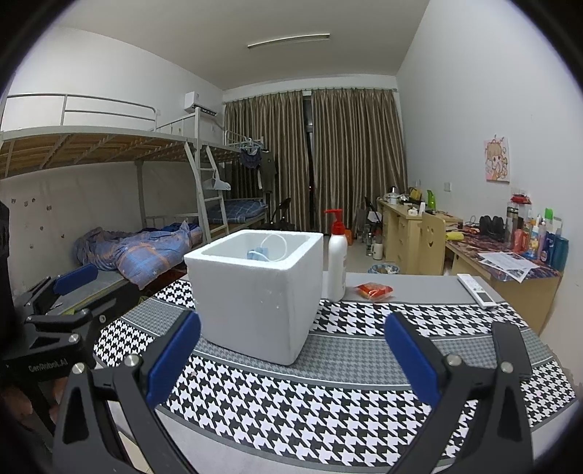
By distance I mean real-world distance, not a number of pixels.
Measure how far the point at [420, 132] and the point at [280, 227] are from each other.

Between the point at [420, 132] and the point at [280, 227], the distance is 2564 millimetres.

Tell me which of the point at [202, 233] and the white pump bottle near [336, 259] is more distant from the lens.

Ranking the point at [202, 233] and the white pump bottle near [336, 259] by depth, the farther comes out as the point at [202, 233].

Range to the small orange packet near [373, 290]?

The small orange packet near [373, 290] is at a depth of 471 millimetres.

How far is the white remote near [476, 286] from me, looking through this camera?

The distance between the lens and the white remote near [476, 286] is 430 millimetres.

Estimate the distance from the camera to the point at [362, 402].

The camera's distance to the point at [362, 402] comes out to 225 millimetres.

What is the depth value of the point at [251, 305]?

The distance from the camera to the point at [251, 305] is 283 millimetres.

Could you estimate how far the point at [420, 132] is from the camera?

Measured from the camera, the point at [420, 132] is 2420 millimetres away.

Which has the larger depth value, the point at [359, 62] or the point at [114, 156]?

Of the point at [359, 62] and the point at [114, 156], the more remote from the camera is the point at [359, 62].

